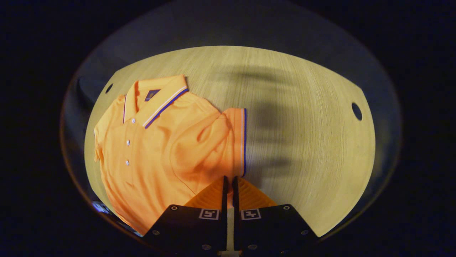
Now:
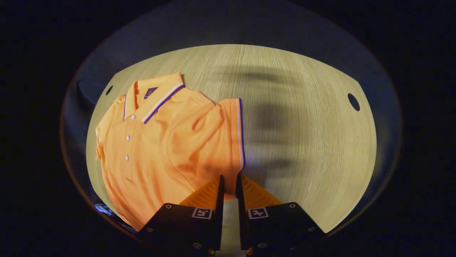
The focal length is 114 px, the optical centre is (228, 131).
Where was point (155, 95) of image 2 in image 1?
[157, 98]
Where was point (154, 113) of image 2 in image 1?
[156, 118]
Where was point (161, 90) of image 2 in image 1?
[164, 93]
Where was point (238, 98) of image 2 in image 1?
[244, 108]
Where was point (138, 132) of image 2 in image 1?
[139, 137]
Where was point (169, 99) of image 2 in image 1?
[172, 104]
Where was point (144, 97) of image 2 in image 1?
[145, 100]
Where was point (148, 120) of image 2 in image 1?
[149, 125]
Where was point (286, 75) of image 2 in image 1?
[293, 82]
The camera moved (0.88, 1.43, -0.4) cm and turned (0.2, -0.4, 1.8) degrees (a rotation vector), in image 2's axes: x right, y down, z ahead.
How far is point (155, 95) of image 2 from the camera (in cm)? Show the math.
Match in image 1: (157, 98)
Lens distortion: too large to triangulate
Depth by eye ≈ 17.3 cm
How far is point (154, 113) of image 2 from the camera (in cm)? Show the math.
Match in image 1: (156, 118)
Lens distortion: too large to triangulate
Depth by eye ≈ 17.0 cm
